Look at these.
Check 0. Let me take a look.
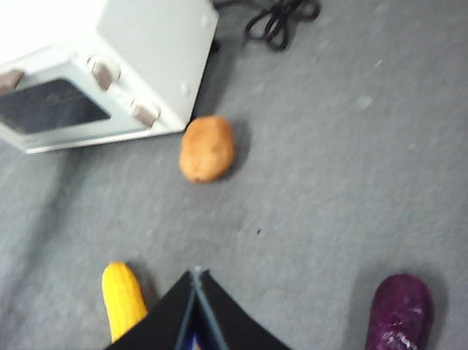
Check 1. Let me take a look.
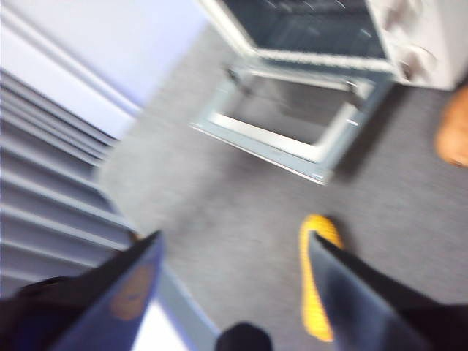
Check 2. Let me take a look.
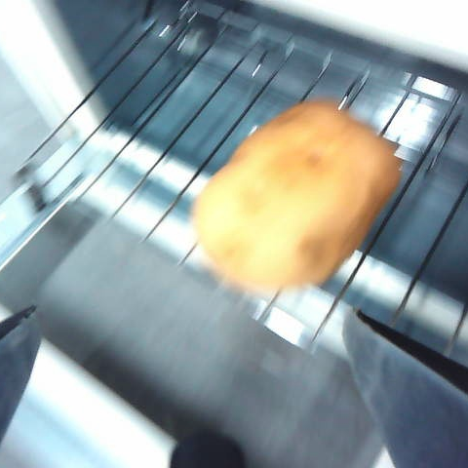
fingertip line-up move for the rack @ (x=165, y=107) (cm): 2.4 left and 4.4 up
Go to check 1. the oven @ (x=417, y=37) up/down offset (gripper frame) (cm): 8.0 up
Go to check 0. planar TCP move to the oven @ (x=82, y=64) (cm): 13.0 left and 6.1 up
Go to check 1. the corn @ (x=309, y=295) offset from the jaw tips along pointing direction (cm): 15.9
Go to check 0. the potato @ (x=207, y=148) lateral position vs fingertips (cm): 1.0 right
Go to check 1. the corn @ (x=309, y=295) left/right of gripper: right
